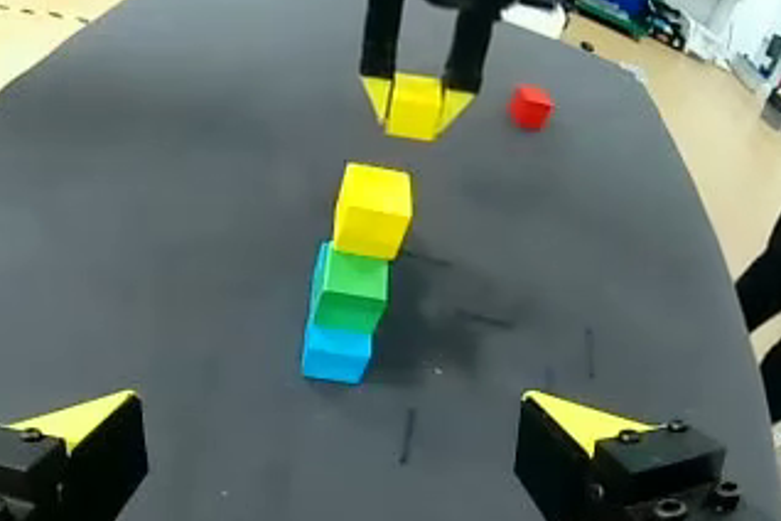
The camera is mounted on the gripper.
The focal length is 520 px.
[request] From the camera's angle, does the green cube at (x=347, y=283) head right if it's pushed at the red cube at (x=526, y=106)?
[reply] Yes
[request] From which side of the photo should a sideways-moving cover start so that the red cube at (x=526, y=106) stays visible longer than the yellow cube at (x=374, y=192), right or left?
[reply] Left
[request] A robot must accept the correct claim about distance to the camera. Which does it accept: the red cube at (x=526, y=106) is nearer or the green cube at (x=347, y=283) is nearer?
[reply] The green cube is nearer
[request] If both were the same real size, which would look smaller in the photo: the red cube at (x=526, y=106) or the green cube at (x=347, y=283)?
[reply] The red cube
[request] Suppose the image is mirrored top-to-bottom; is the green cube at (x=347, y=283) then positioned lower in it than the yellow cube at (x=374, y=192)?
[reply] No
